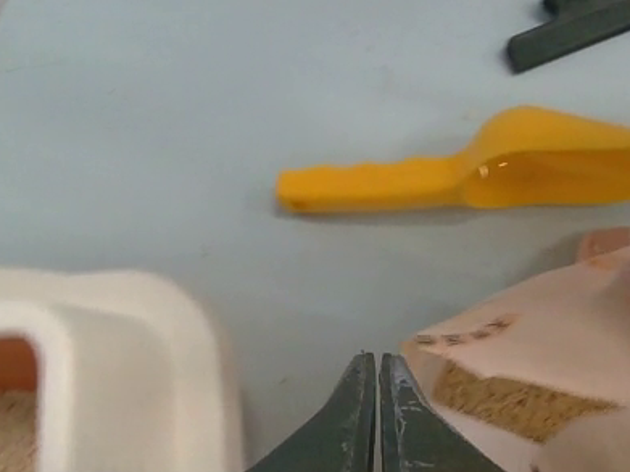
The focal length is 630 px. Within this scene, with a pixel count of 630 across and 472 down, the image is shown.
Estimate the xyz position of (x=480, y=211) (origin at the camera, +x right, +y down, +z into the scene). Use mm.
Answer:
(97, -14, 361)

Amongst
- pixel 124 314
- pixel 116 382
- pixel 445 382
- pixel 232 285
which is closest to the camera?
pixel 445 382

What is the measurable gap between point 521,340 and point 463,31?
0.30 meters

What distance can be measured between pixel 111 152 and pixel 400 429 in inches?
15.36

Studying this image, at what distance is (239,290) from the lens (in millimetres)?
389

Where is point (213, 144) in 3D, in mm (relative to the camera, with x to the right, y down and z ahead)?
(-65, -59, 425)

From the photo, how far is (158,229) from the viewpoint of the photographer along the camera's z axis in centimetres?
41.8

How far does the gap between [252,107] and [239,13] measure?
2.88 inches

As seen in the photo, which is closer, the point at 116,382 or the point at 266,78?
the point at 116,382

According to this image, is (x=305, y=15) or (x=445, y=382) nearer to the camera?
(x=445, y=382)

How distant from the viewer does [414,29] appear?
0.41 meters

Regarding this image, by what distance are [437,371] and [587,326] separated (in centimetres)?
4.1

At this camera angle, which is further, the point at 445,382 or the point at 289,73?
the point at 289,73

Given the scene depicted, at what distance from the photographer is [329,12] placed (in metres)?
0.43

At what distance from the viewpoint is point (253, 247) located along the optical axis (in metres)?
0.40

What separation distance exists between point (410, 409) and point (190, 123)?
1.179 ft

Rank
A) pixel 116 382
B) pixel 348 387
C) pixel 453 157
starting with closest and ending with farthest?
1. pixel 348 387
2. pixel 116 382
3. pixel 453 157

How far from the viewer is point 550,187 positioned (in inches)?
13.26

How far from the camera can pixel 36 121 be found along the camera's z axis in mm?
471

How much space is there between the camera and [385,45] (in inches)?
16.17

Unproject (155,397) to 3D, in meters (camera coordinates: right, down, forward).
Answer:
(-0.062, 0.063, 0.249)

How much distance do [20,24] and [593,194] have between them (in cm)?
42.7

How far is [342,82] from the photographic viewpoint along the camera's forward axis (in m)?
0.41
